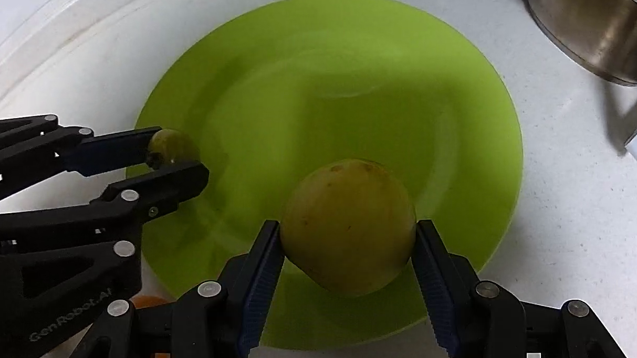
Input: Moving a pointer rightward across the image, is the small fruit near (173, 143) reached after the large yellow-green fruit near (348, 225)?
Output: no
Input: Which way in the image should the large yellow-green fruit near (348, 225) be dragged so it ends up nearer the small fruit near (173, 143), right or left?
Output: left
